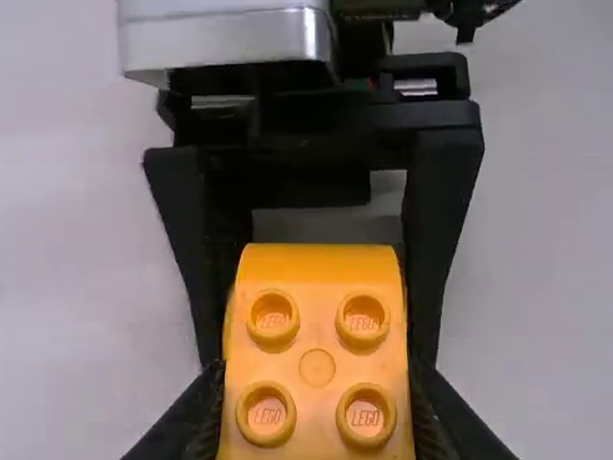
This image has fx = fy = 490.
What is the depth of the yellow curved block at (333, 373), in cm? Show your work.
True size: about 3.1 cm
Endpoints: (226, 373), (407, 373)
Apparent size = 407 - 226 = 181 px
Distance from the camera = focal length * true size / apparent size = 490 * 3.1 / 181 = 8.4 cm
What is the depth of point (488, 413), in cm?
15.6
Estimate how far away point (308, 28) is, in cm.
8.5
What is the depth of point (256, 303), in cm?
8.8
